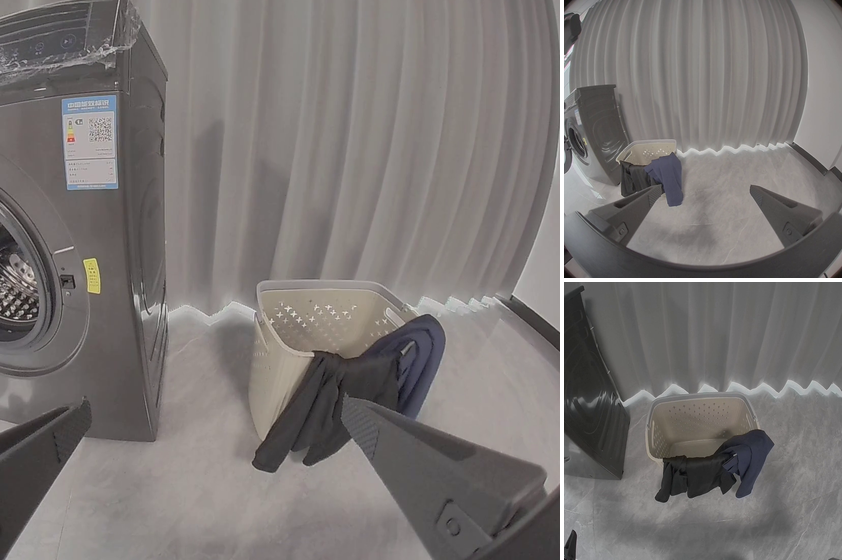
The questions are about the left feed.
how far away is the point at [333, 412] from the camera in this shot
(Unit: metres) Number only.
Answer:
0.50
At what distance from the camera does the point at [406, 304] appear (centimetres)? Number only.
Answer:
68
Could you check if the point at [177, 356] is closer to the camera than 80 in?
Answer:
Yes.
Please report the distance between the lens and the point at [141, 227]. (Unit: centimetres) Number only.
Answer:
37
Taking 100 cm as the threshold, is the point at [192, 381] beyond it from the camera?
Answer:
No.
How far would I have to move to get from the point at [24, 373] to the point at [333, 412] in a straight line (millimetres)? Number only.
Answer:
628
